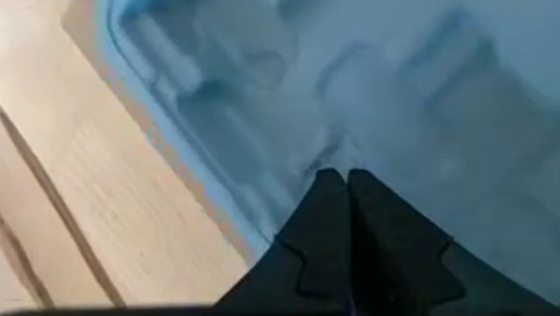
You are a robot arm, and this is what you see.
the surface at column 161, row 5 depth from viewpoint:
13.4 centimeters
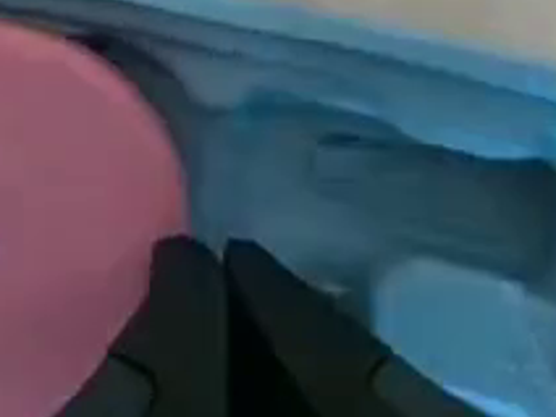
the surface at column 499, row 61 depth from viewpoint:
11.2 centimeters
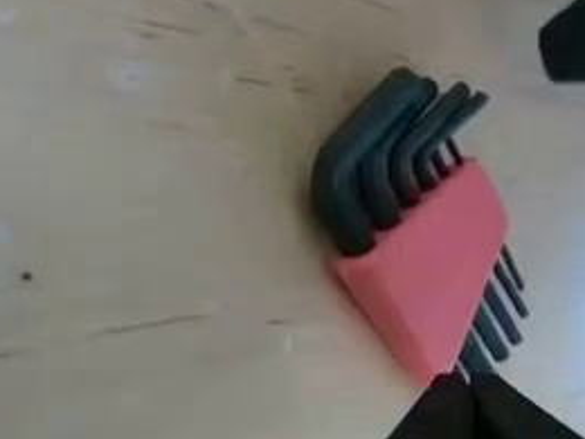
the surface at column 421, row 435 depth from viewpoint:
7.6 centimeters
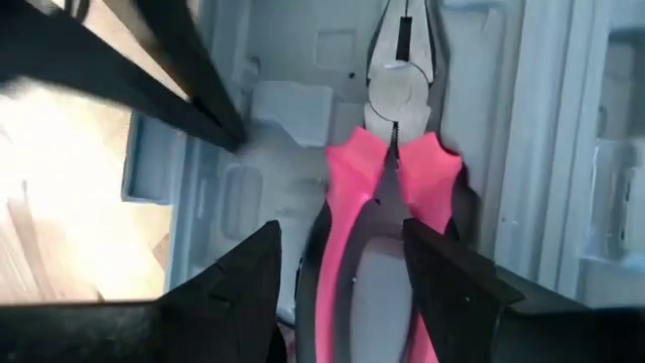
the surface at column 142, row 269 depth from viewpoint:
16.9 centimeters
